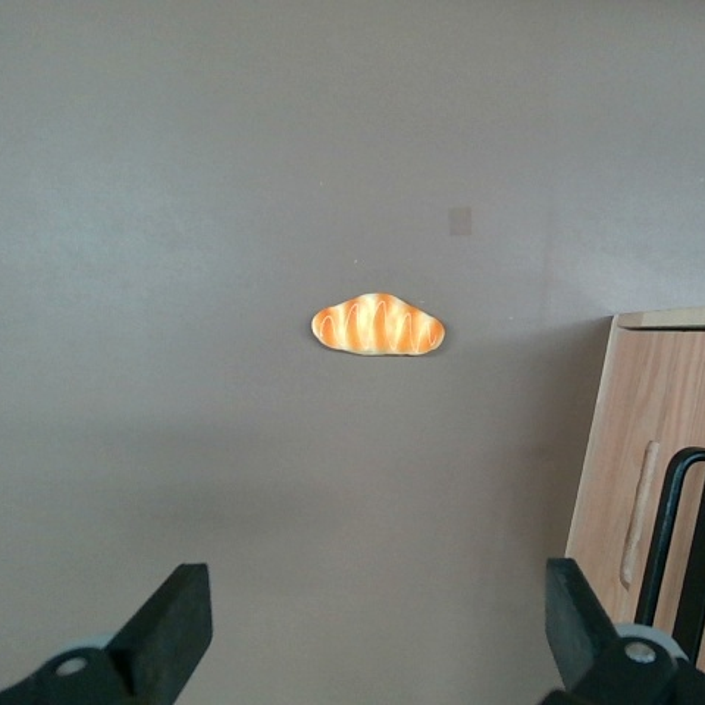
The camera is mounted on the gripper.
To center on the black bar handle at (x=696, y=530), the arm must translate right.
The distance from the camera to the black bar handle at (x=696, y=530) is 14.5 in.
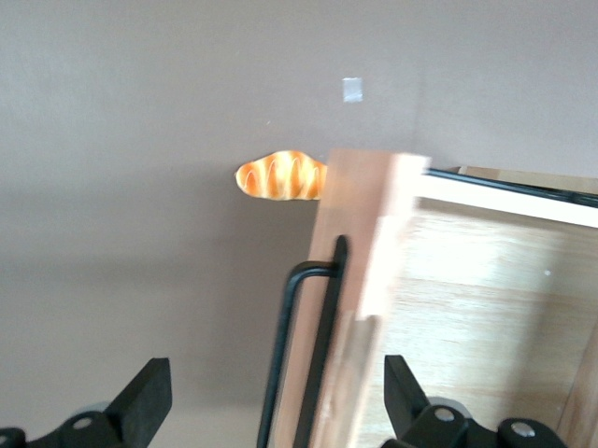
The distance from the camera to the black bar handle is 9.7 in.
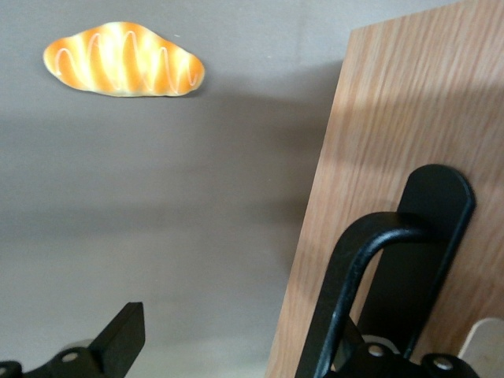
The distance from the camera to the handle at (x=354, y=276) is 4.5 in.
